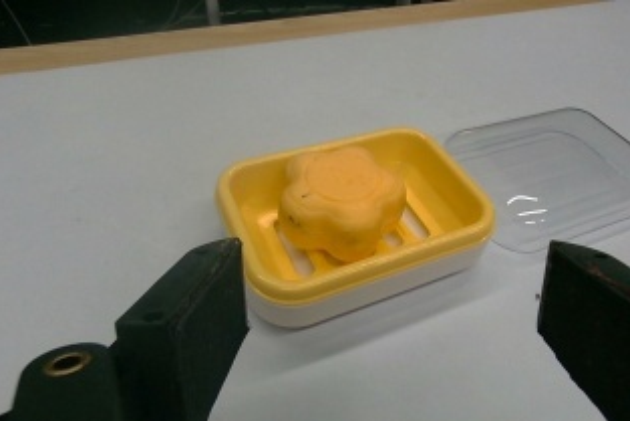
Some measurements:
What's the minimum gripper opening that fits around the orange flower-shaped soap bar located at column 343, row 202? 5.9 centimeters.
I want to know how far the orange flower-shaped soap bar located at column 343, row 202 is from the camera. 20.4 centimeters.
